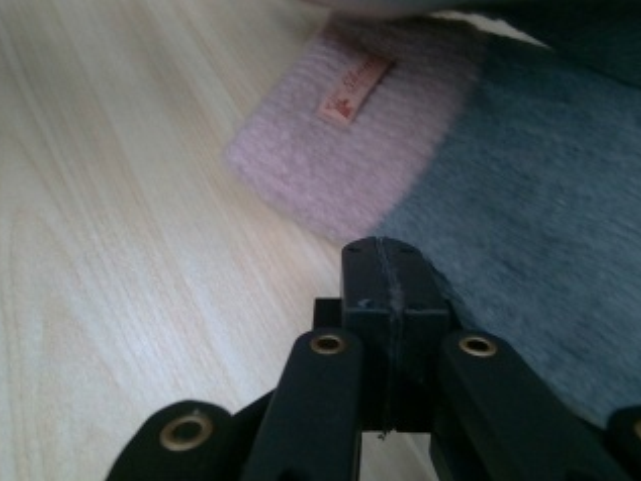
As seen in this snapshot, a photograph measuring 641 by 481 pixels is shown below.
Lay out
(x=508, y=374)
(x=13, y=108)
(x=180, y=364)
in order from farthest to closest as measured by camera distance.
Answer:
1. (x=13, y=108)
2. (x=180, y=364)
3. (x=508, y=374)

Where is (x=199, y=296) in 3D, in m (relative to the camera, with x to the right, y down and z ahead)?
(-0.033, 0.015, 0.123)

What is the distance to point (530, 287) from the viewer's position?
0.294ft

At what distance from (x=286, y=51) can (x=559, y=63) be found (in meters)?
0.091

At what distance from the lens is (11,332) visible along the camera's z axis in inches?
5.01

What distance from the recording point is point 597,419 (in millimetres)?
78

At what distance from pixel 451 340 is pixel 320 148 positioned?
72 mm

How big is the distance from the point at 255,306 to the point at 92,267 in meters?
0.053

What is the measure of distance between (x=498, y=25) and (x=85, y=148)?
5.76 inches

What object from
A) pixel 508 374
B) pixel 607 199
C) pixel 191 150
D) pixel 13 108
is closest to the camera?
pixel 508 374

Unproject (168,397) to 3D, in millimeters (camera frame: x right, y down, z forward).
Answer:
(-38, 40, 112)

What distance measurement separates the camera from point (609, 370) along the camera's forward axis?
3.18 inches

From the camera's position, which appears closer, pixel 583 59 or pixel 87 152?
pixel 583 59

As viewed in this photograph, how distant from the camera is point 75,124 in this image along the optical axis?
162mm

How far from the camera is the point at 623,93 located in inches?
4.43

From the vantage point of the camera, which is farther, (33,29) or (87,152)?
(33,29)

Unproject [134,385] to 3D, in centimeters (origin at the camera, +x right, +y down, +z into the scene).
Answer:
(-4.8, 3.7, 11.4)

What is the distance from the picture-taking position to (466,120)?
0.391 ft

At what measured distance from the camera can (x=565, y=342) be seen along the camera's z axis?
0.084 m

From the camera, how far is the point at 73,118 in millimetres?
163

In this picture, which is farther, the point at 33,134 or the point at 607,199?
the point at 33,134

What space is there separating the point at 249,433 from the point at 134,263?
3.37 inches

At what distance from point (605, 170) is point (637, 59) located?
0.038 metres
